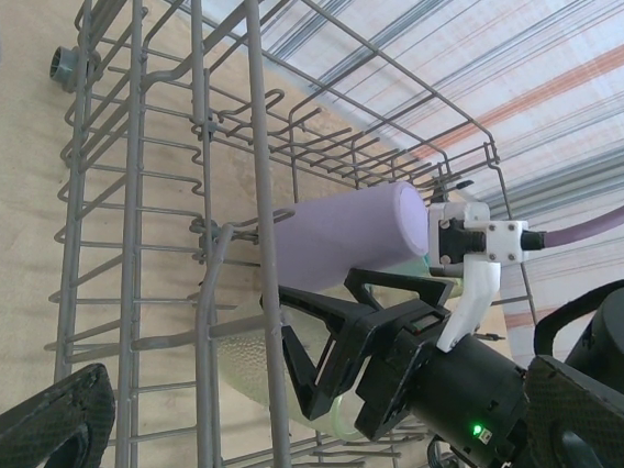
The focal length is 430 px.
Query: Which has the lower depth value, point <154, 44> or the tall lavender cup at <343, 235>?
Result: tall lavender cup at <343, 235>
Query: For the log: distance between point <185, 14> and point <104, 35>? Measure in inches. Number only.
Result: 4.4
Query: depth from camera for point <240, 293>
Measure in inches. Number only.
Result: 16.1
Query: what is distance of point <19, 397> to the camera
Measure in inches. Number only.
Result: 10.5
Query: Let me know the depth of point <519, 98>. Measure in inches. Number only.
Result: 26.4
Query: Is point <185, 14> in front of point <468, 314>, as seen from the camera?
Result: No
